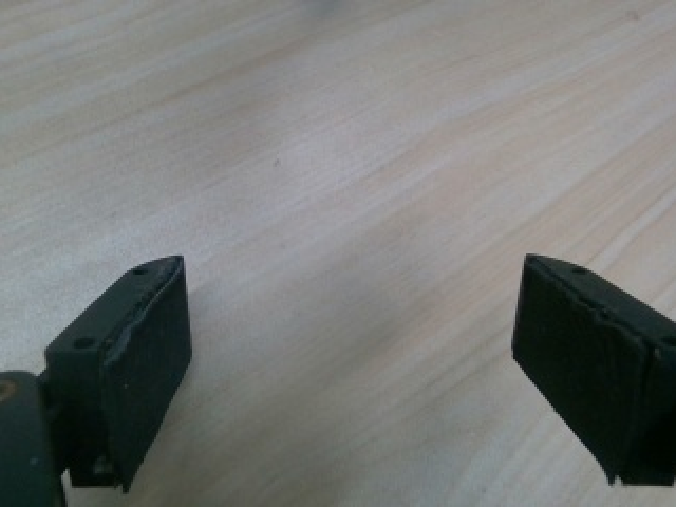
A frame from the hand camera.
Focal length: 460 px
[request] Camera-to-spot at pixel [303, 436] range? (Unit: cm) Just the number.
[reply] 11.4
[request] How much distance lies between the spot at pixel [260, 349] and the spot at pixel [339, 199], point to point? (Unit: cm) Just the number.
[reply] 4.8
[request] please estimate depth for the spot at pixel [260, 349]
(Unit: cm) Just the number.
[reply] 11.6
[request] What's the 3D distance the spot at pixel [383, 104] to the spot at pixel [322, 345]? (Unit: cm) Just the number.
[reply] 7.9
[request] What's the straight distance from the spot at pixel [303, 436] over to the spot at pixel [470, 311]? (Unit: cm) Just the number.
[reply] 6.1
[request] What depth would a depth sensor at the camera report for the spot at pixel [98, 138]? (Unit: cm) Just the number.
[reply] 11.6
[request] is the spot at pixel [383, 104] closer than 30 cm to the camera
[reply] Yes
